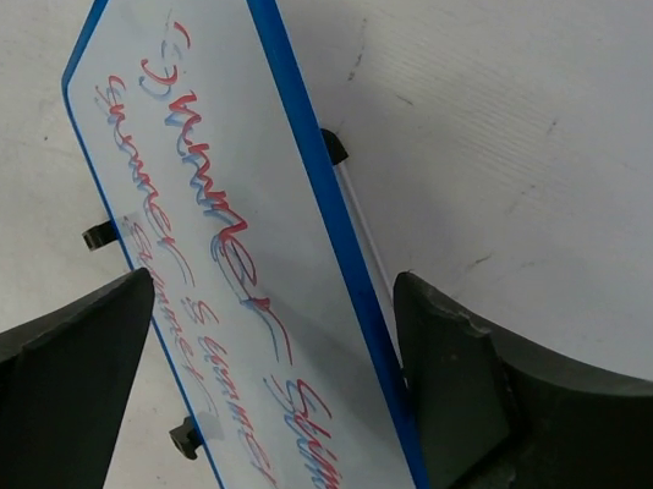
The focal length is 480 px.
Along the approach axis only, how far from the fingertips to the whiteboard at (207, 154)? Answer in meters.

~0.042 meters.

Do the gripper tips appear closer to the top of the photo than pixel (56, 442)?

Yes.

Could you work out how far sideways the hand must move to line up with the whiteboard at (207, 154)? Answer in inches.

Left by 0.9 inches.

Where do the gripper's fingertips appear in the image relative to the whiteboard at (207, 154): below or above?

Below.

